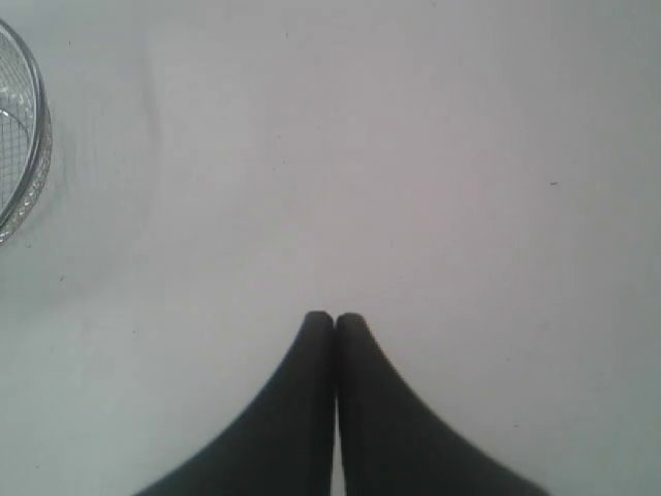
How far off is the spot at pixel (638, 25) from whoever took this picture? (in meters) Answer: 0.330 m or so.
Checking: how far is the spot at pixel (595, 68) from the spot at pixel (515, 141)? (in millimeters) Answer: Around 70 mm, point to point.
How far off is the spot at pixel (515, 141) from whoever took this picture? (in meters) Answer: The spot at pixel (515, 141) sits about 0.321 m away.
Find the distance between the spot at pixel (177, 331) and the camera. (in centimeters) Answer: About 31.8 cm from the camera.
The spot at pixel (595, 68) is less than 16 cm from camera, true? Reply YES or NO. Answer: NO
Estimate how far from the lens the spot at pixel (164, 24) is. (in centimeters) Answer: About 37.6 cm from the camera.
